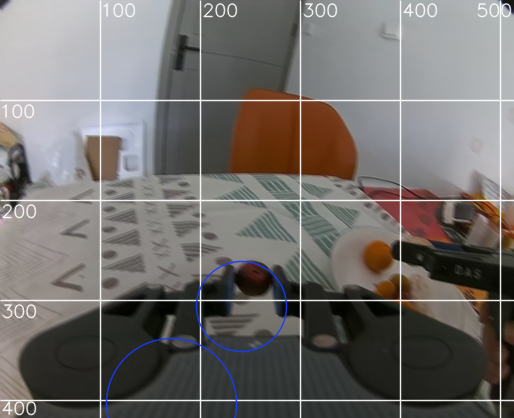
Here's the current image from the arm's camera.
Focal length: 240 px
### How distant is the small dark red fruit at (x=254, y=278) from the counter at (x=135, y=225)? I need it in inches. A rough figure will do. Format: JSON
{"value_in": 8}

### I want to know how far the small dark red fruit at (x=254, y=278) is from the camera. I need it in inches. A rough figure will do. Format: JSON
{"value_in": 5}

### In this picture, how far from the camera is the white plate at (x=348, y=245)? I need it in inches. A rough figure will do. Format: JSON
{"value_in": 11}

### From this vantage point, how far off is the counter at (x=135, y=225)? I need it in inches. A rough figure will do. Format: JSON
{"value_in": 11}

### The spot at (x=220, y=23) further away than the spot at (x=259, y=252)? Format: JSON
{"value": true}

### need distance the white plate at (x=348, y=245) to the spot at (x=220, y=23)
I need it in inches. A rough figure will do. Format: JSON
{"value_in": 60}

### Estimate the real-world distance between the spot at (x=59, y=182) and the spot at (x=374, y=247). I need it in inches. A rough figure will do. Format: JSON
{"value_in": 61}

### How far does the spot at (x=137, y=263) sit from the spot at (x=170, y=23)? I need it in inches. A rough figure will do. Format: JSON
{"value_in": 58}

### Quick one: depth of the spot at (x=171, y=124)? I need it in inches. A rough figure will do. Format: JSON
{"value_in": 55}

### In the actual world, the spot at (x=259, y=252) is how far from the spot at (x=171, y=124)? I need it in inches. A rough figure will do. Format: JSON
{"value_in": 55}

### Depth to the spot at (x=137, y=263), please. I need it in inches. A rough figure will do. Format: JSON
{"value_in": 9}

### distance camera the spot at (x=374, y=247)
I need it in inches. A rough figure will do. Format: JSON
{"value_in": 11}

